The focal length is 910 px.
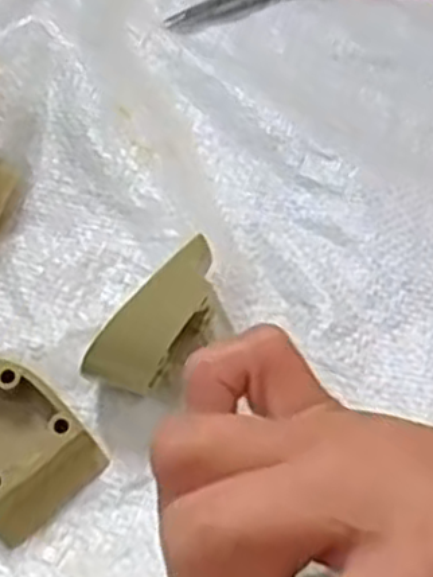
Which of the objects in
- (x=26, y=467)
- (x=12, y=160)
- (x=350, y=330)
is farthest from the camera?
(x=12, y=160)

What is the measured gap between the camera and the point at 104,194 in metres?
0.354

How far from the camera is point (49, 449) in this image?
29.4cm

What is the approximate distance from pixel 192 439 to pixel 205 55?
0.242m

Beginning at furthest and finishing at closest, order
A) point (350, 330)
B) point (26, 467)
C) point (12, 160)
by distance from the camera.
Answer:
point (12, 160) → point (350, 330) → point (26, 467)

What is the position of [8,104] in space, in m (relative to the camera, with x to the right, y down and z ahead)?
(-0.089, -0.079, 0.384)

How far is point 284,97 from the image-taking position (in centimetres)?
37.8

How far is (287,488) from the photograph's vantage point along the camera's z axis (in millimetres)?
187

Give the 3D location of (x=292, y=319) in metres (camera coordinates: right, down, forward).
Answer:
(0.027, 0.010, 0.327)

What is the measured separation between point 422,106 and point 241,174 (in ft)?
0.284

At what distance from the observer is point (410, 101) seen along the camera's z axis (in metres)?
0.383

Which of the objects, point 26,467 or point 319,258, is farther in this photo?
point 319,258

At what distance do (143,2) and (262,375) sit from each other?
256 mm

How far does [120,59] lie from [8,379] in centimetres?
16.0

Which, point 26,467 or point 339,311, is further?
point 339,311

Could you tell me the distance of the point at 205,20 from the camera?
0.412 metres

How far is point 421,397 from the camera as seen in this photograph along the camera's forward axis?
11.86 inches

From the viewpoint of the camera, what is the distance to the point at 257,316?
334 mm

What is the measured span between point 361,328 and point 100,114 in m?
0.138

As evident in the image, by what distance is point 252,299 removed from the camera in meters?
0.337

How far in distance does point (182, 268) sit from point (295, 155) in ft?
0.292

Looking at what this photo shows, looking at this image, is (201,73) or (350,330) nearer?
(350,330)

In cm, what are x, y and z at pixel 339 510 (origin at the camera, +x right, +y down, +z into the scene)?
(2.4, 4.3, 18.4)
